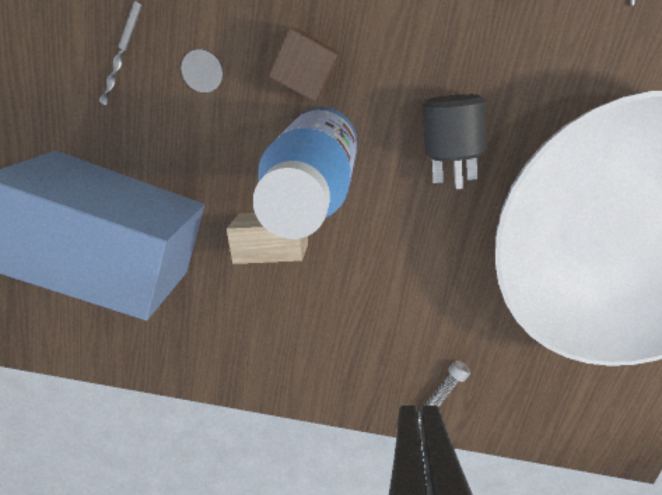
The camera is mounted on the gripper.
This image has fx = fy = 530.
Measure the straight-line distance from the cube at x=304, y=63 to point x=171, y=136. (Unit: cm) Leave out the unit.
10.6
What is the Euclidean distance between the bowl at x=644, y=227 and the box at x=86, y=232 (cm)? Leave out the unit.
35.0
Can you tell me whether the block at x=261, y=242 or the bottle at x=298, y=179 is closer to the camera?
bottle
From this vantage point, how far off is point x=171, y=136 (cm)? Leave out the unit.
35.5
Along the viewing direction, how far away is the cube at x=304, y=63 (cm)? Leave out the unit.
30.3
